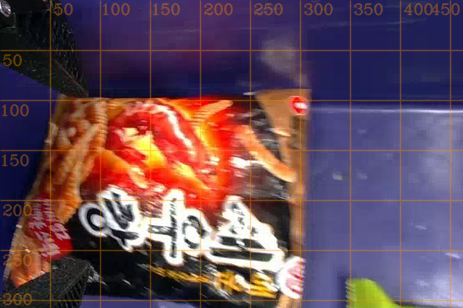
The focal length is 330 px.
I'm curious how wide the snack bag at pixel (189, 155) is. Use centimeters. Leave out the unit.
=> 13.9
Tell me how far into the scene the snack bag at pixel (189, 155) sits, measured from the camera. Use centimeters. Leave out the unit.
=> 21.7
